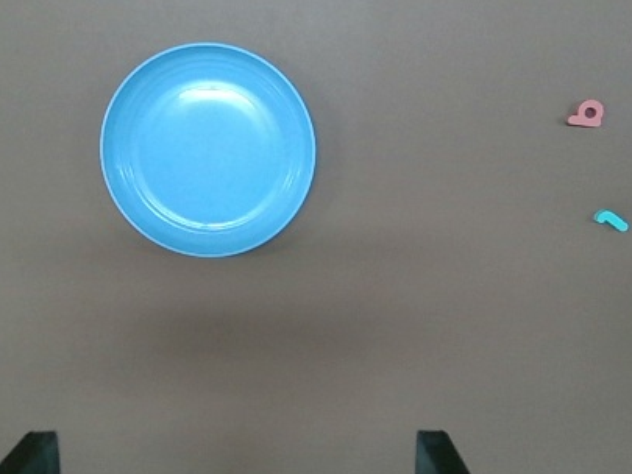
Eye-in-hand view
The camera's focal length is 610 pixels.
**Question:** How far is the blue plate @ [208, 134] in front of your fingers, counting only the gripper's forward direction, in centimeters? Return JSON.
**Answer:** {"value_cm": 41.7}

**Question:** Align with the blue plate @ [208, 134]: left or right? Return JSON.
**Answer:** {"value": "left"}

